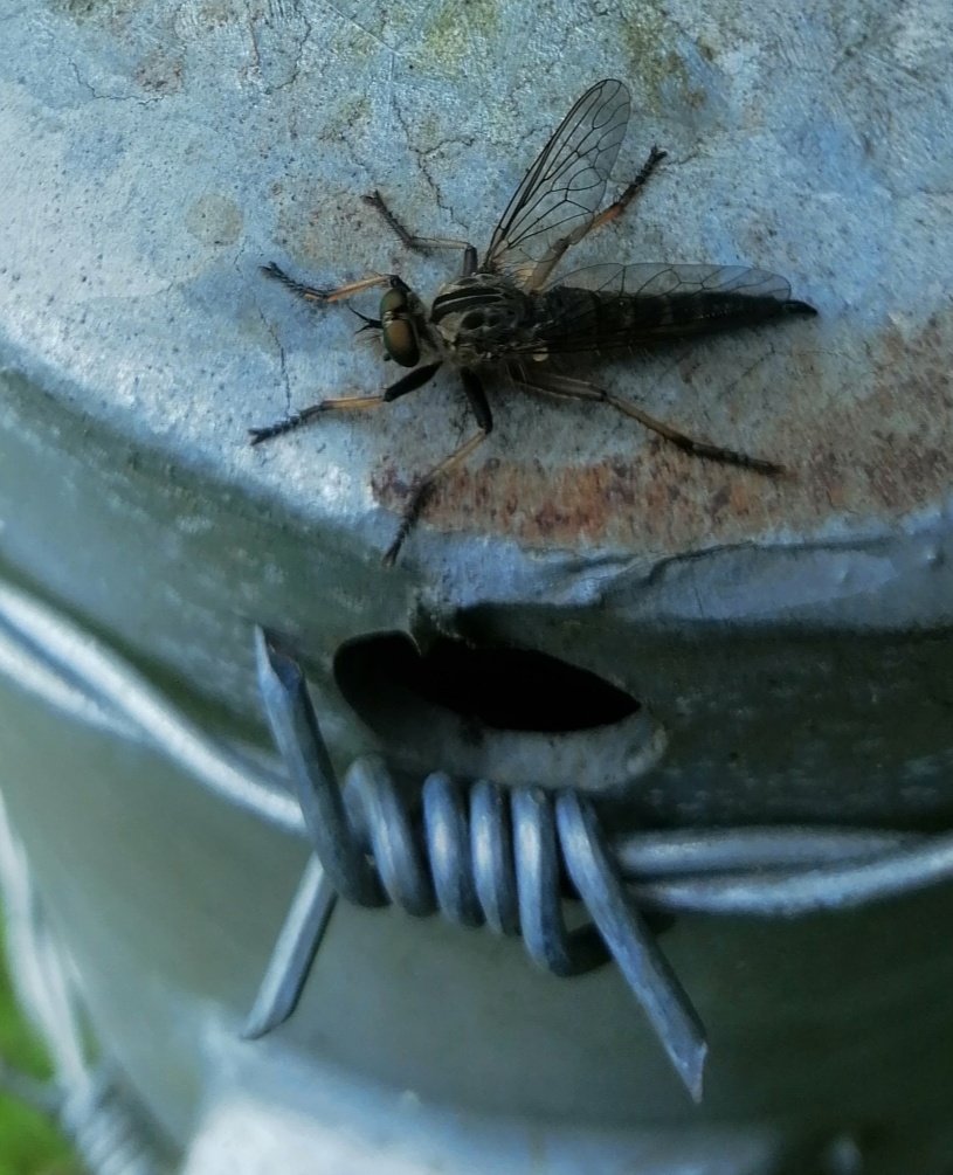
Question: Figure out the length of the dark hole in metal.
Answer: 1.1 centimetres.

